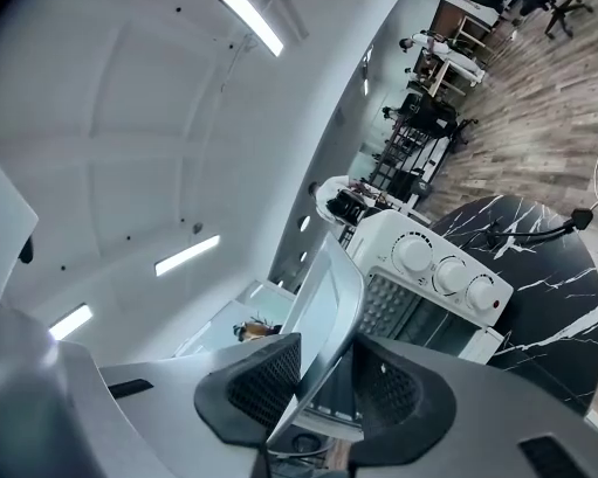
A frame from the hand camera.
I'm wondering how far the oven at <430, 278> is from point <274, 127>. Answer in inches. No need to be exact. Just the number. 143
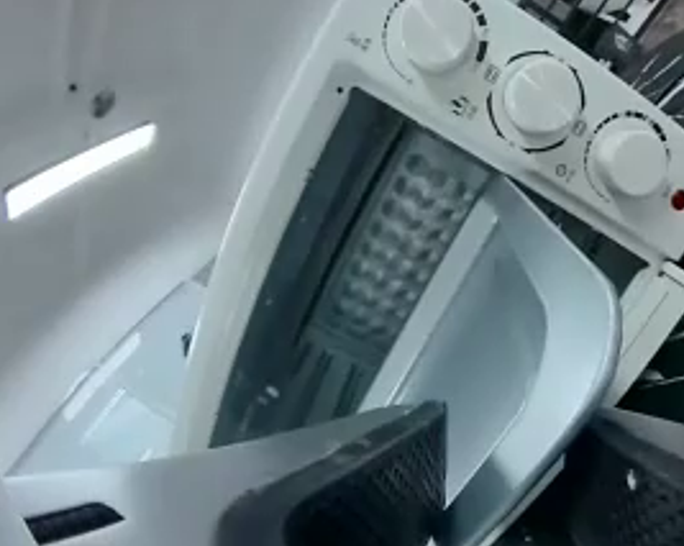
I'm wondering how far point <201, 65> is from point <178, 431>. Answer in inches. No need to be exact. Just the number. 150
